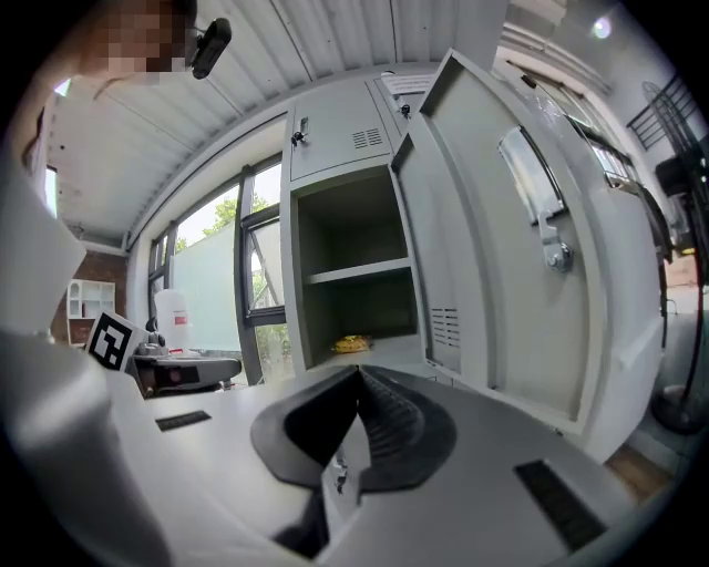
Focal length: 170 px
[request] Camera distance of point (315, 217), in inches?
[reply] 21.2
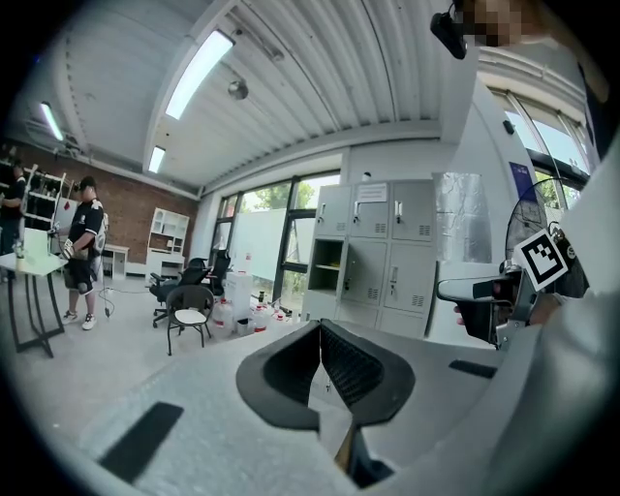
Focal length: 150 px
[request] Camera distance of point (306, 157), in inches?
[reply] 76.8
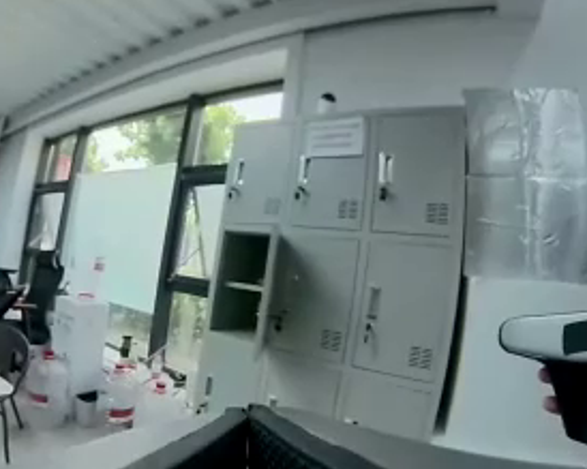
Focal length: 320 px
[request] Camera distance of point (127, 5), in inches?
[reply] 70.0
